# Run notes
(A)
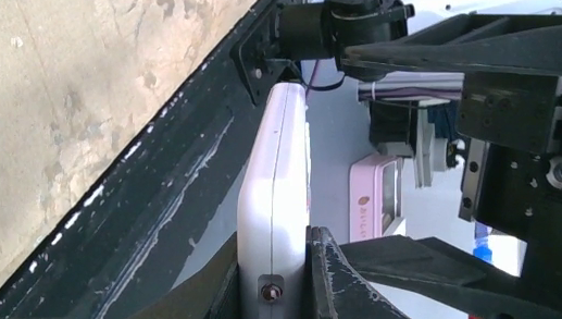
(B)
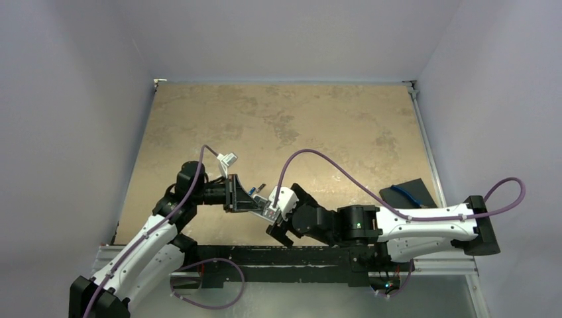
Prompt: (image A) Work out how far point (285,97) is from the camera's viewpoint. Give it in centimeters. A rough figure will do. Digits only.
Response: 16

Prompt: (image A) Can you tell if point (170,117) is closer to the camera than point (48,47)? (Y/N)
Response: N.

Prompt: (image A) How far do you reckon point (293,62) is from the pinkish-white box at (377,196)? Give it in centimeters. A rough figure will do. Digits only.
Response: 37

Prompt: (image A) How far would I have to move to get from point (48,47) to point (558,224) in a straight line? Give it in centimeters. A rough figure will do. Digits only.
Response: 28

